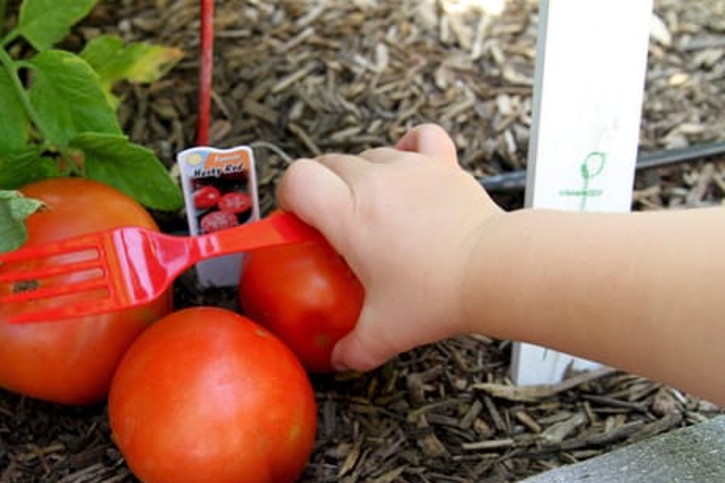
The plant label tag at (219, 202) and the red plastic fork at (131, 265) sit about 8.0 centimetres from each other.
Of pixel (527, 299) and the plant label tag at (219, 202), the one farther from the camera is the plant label tag at (219, 202).
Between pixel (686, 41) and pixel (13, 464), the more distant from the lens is pixel (686, 41).
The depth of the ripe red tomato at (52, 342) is 61.0 centimetres.
